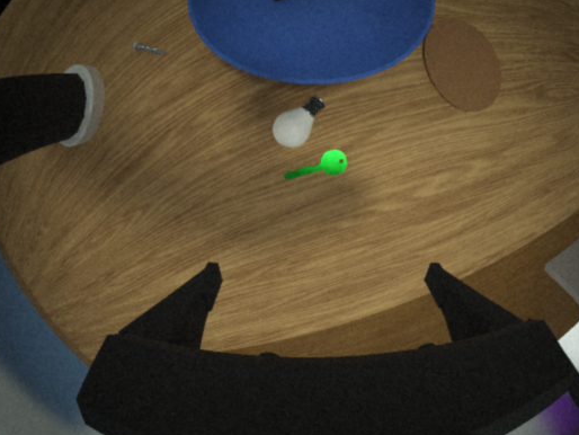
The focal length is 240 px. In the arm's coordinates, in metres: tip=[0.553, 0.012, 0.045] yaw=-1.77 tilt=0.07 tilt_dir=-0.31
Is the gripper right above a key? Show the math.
Key: at (326, 165)
Going straight down, the gripper lands at: (315, 190)
Offset right in the image ≈ 0.009 m
Offset up in the image ≈ 0.023 m
Image right, in the arm's axes = (cos(yaw), sin(yaw)) = (cos(-1.77), sin(-1.77)) = (-0.198, -0.980)
Image up, in the arm's axes = (-sin(yaw), cos(yaw)) = (0.980, -0.198)
Move = offset right * image right + offset up * image up = 0.009 * (-0.198, -0.980) + 0.023 * (0.980, -0.198) = (0.021, -0.013) m
New position = tip + move = (0.553, 0.012) + (0.021, -0.013) = (0.574, -0.001) m
Distance to move = sqrt(0.021^2 + (-0.013)^2) = 0.025 m
Lined up (within 0.02 m)? 0.025 >= 0.02, so no
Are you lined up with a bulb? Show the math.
Bulb: at (296, 123)
Going straight down, the gripper lands at: (315, 190)
Offset right in the image ≈ -0.016 m
Offset up in the image ≈ 0.058 m
Image right, in the arm's axes = (cos(yaw), sin(yaw)) = (cos(-1.77), sin(-1.77)) = (-0.198, -0.980)
Image up, in the arm's axes = (-sin(yaw), cos(yaw)) = (0.980, -0.198)
Move = offset right * image right + offset up * image up = -0.016 * (-0.198, -0.980) + 0.058 * (0.980, -0.198) = (0.060, 0.004) m
New position = tip + move = (0.553, 0.012) + (0.060, 0.004) = (0.613, 0.016) m
Distance to move = sqrt(0.060^2 + 0.004^2) = 0.060 m
Lined up (within 0.02 m)? 0.060 >= 0.02, so no
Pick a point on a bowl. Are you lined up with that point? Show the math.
Bowl: at (311, 19)
Going straight down, the gripper lands at: (315, 190)
Offset right in the image ≈ -0.007 m
Offset up in the image ≈ 0.147 m
Image right, in the arm's axes = (cos(yaw), sin(yaw)) = (cos(-1.77), sin(-1.77)) = (-0.198, -0.980)
Image up, in the arm's axes = (-sin(yaw), cos(yaw)) = (0.980, -0.198)
Move = offset right * image right + offset up * image up = -0.007 * (-0.198, -0.980) + 0.147 * (0.980, -0.198) = (0.145, -0.022) m
New position = tip + move = (0.553, 0.012) + (0.145, -0.022) = (0.698, -0.010) m
Distance to move = sqrt(0.145^2 + (-0.022)^2) = 0.147 m
Lined up (within 0.02 m)? 0.147 >= 0.02, so no
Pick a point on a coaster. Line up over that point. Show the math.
Coaster: at (462, 64)
Going straight down, the gripper lands at: (315, 190)
Offset right in the image ≈ 0.129 m
Offset up in the image ≈ 0.132 m
Image right, in the arm's axes = (cos(yaw), sin(yaw)) = (cos(-1.77), sin(-1.77)) = (-0.198, -0.980)
Image up, in the arm's axes = (-sin(yaw), cos(yaw)) = (0.980, -0.198)
Move = offset right * image right + offset up * image up = 0.129 * (-0.198, -0.980) + 0.132 * (0.980, -0.198) = (0.104, -0.153) m
New position = tip + move = (0.553, 0.012) + (0.104, -0.153) = (0.657, -0.141) m
Distance to move = sqrt(0.104^2 + (-0.153)^2) = 0.185 m
Already lined up (within 0.02 m)? 0.185 >= 0.02, so no
